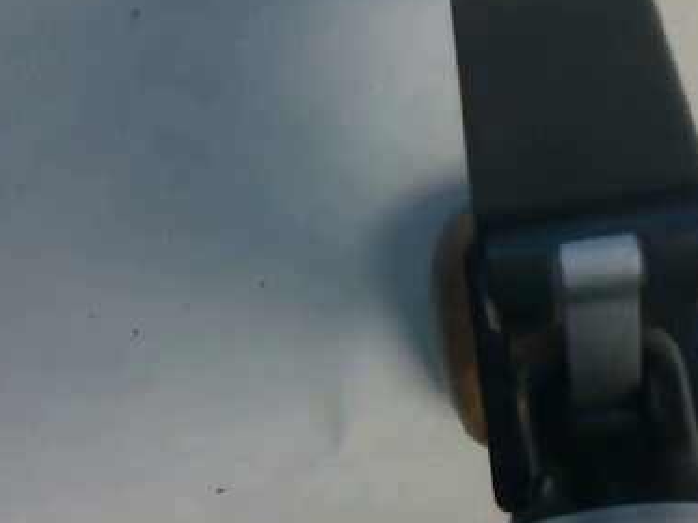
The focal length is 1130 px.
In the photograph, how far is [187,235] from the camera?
0.915 feet

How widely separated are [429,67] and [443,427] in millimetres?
129

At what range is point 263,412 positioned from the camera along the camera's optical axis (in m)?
0.33

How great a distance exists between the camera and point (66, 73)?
0.24 metres

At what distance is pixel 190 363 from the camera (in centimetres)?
31.1

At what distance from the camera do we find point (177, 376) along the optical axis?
1.029 feet

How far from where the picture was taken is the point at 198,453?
0.34 metres

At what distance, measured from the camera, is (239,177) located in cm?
26.8

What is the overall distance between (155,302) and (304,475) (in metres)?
0.09

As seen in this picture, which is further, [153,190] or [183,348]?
[183,348]

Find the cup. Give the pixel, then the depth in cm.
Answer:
(453, 317), 27.8 cm

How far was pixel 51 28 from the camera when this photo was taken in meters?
0.24

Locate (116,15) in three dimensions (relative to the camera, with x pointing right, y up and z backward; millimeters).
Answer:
(-47, 49, -237)

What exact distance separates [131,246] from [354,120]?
6.4cm

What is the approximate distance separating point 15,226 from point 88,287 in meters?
0.03

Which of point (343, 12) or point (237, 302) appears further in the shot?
point (237, 302)

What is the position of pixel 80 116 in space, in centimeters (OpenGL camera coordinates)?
(-5.8, 3.1, -25.3)

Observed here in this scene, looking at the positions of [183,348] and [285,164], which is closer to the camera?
[285,164]
